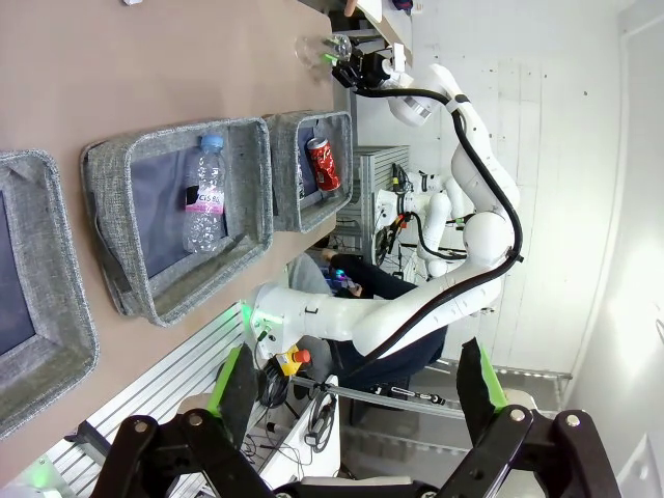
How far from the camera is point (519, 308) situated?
3.526 meters

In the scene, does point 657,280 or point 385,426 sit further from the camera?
point 385,426

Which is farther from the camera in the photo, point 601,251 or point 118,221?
point 601,251

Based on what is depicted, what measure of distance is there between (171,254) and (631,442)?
10.555ft

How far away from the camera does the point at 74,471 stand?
0.448m

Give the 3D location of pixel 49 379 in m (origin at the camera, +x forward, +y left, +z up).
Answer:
(0.285, 0.291, -0.125)

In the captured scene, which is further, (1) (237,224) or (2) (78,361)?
(1) (237,224)

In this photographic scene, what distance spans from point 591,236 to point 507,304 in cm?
111.6

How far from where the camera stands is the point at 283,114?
0.678 metres

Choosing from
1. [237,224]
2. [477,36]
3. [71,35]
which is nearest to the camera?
[71,35]

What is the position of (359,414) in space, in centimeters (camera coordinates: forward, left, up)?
(301.3, -18.8, -136.0)

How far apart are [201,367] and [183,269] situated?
381mm

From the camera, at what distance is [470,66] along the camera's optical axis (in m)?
2.971

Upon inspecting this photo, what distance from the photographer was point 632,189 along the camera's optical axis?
2.441 metres

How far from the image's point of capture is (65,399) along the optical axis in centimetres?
34.0

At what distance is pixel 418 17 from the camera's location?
2963mm

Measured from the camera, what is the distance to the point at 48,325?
31.2 centimetres

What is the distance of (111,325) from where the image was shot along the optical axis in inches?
16.20

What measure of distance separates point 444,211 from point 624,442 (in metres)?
2.455

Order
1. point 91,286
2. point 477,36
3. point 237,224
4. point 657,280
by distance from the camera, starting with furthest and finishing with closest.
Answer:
point 477,36 > point 657,280 > point 237,224 > point 91,286

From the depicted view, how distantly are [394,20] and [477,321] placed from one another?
3006mm

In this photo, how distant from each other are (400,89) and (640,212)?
270.2 cm

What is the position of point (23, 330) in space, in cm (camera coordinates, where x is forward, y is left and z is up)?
(28.7, 32.8, -7.9)
